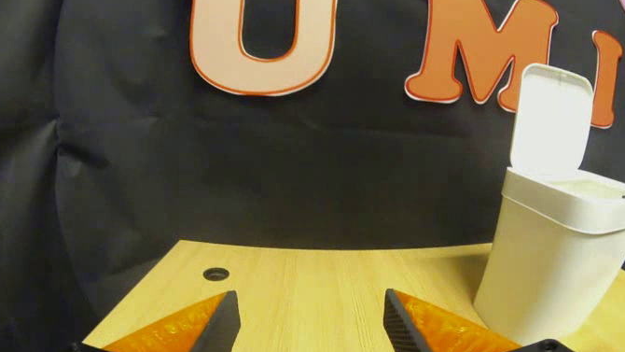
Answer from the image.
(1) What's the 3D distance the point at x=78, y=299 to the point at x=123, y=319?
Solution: 221 mm.
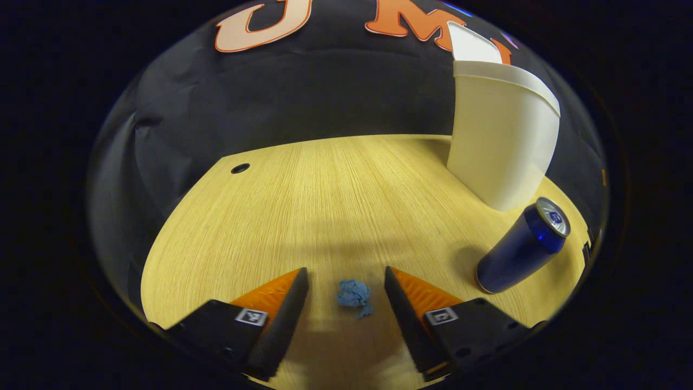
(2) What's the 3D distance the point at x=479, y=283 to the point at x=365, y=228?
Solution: 162 mm.
